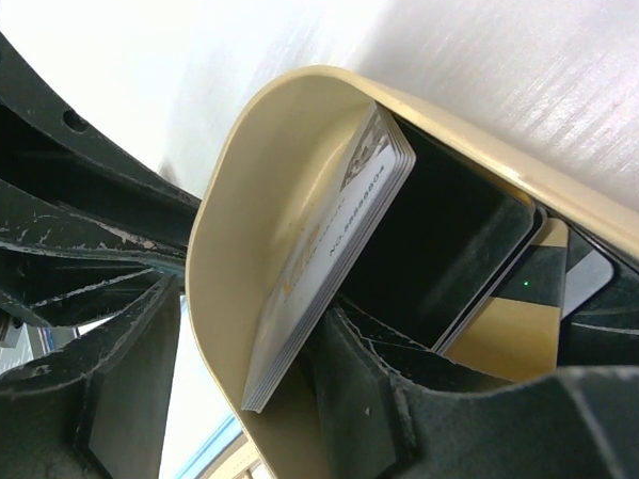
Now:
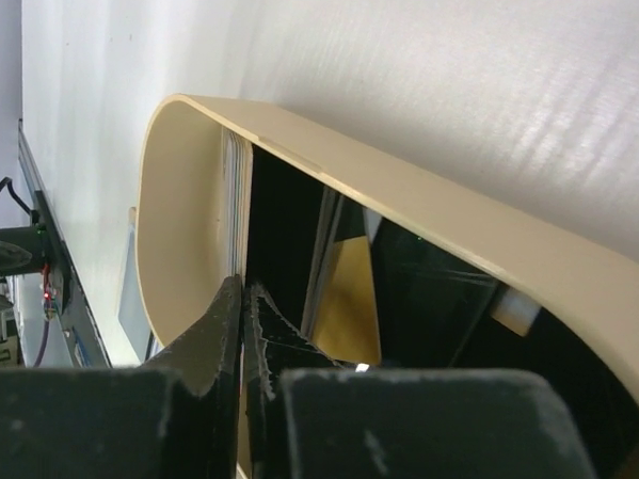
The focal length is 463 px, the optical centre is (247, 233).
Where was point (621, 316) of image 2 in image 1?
out of view
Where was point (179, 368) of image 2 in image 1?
on the gripper
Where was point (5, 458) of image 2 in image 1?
on the gripper
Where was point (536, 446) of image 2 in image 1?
on the gripper
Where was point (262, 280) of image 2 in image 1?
moved
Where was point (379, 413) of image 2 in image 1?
on the gripper
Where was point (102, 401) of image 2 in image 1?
on the gripper
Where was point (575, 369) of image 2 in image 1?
out of view
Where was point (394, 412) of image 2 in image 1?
on the gripper
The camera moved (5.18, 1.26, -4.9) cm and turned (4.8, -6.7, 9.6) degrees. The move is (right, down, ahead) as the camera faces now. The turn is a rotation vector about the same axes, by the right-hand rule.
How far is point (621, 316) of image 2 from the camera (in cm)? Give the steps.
Match in image 1: out of view, so can't triangulate
Depth by eye ≈ 7.0 cm
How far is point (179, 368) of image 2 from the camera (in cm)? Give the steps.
Match in image 1: it moves with the camera, so can't triangulate
Depth by eye ≈ 7.8 cm
